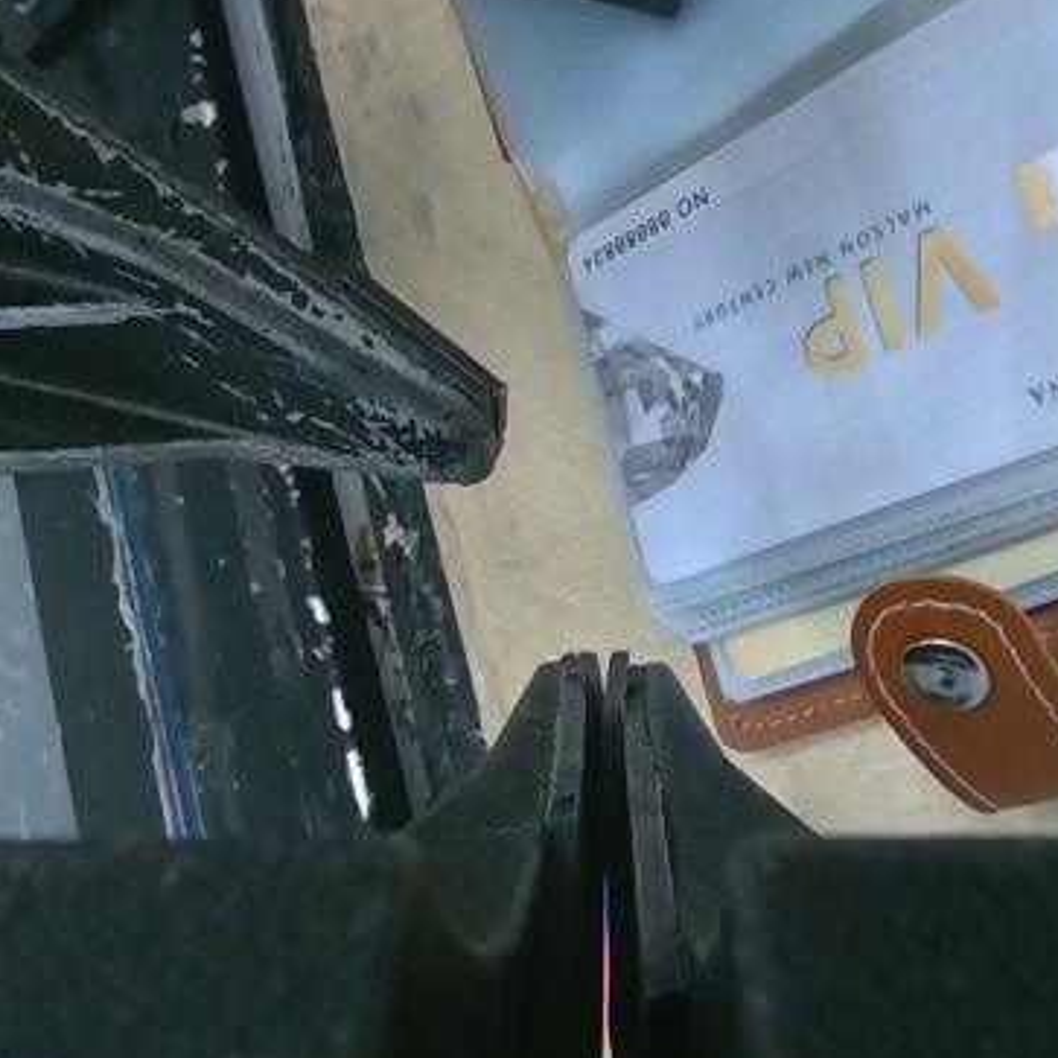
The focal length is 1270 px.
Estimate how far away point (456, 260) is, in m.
0.231
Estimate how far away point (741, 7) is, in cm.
17.3
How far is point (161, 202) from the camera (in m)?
0.109
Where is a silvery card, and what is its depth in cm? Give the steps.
Pixel: (907, 295)
Edges: (805, 98), (958, 479)
Apparent size = √((958 - 805)² + (479 - 98)²) = 411 px
Actual size ≈ 5.3 cm
Distance = focal length · actual size / apparent size = 1270 · 5.3 / 411 = 16.4 cm
